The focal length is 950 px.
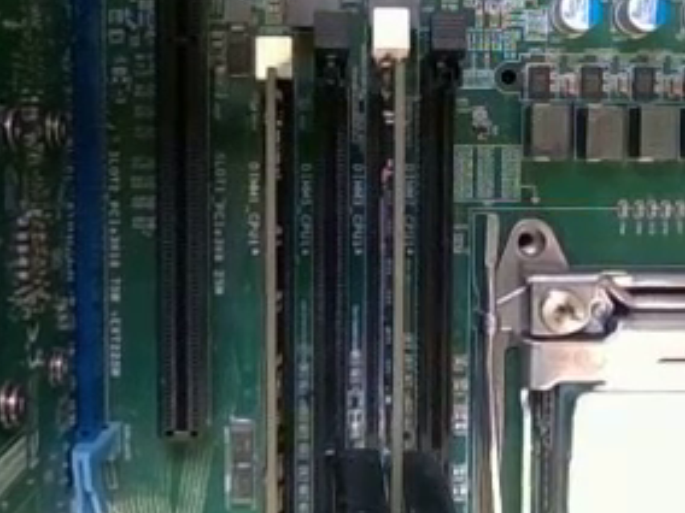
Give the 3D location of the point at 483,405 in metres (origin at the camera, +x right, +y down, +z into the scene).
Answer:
(0.027, 0.029, 0.189)

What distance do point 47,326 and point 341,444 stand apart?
0.202 feet

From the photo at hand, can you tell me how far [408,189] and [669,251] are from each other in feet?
0.174

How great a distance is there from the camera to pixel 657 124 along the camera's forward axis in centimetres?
18.0

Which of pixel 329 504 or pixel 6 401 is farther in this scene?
pixel 329 504

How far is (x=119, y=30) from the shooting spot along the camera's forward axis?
180 millimetres

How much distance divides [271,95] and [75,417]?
0.073 m

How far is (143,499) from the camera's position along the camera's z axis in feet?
0.627

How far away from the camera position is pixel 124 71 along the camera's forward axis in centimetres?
18.1

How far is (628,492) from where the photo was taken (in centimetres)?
18.7

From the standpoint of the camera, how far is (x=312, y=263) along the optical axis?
183 millimetres

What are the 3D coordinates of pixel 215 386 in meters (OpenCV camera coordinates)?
(-0.025, 0.025, 0.189)

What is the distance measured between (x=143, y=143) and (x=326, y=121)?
3.6 cm

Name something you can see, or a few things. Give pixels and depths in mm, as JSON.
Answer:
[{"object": "white latch", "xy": [391, 30], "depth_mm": 157}, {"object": "silver CPU socket", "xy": [676, 432], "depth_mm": 187}]

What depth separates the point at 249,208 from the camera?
0.185m

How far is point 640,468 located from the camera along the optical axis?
18.7 centimetres
